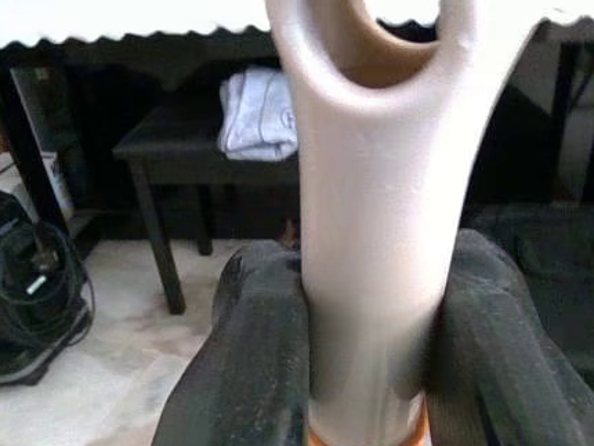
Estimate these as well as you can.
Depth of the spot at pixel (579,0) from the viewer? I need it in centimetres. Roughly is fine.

92 centimetres

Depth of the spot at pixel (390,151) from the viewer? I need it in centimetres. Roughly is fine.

6 centimetres

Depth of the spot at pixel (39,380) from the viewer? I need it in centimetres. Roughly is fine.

120 centimetres

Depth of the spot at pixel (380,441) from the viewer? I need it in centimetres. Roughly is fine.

9 centimetres

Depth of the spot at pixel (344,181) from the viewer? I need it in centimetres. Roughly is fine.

7 centimetres

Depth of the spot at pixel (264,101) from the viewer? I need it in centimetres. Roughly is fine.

107 centimetres

